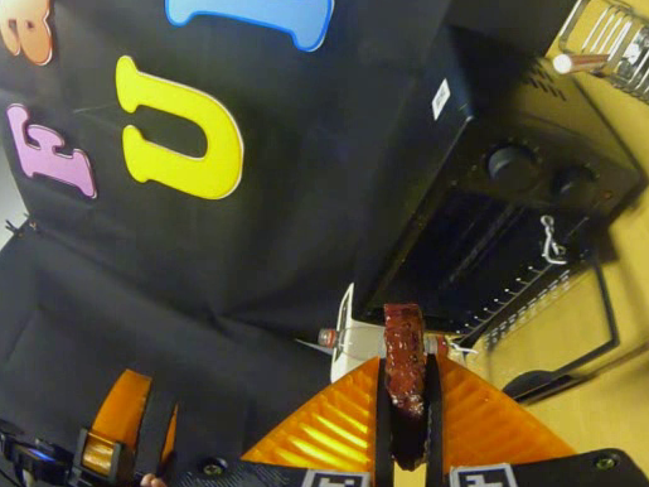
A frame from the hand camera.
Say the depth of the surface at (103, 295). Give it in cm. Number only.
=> 106.6
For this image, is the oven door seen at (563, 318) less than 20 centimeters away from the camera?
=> No.
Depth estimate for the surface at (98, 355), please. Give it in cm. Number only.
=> 106.2
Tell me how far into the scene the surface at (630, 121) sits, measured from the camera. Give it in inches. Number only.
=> 11.6
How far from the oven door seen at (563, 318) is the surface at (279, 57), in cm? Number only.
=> 58.3
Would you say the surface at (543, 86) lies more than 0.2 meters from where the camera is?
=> Yes.
